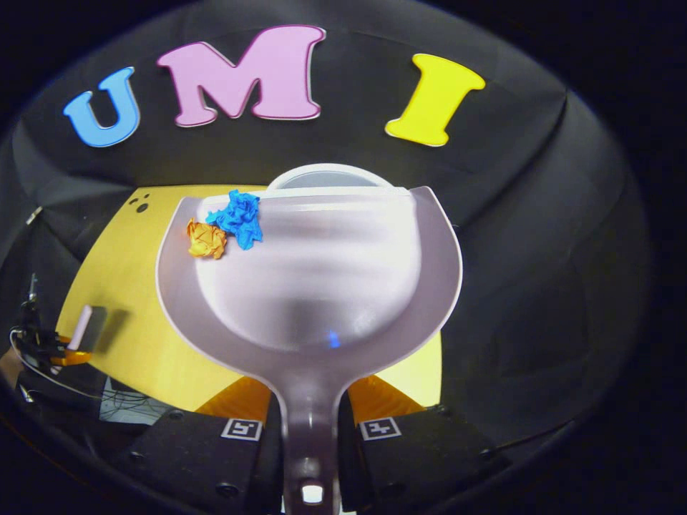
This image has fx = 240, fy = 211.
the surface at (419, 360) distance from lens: 27.1 cm
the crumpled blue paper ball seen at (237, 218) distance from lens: 15.9 cm
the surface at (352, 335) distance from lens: 14.4 cm
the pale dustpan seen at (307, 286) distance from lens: 15.9 cm
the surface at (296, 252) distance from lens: 16.8 cm
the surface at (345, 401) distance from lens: 9.0 cm
